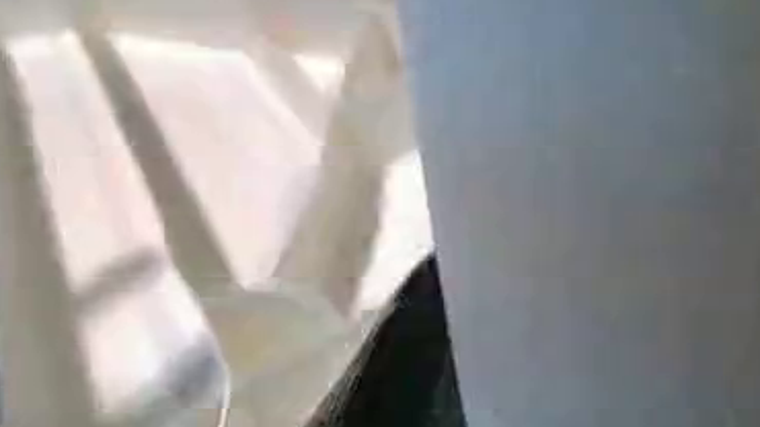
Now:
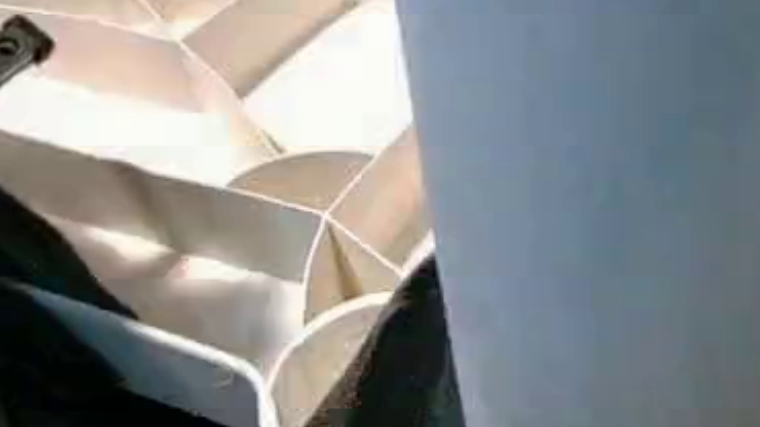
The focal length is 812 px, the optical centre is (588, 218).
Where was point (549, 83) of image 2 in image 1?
out of view
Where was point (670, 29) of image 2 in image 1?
out of view
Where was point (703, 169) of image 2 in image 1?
out of view
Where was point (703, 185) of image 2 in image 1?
out of view
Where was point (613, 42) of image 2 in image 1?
out of view
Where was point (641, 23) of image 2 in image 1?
out of view
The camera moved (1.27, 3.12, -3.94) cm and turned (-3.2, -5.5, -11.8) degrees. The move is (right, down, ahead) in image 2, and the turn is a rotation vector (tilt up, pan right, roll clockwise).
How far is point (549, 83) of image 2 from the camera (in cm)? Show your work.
In image 1: out of view, so can't triangulate
Estimated depth: about 4.7 cm
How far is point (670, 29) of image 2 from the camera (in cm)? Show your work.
In image 1: out of view, so can't triangulate
Estimated depth: about 4.3 cm
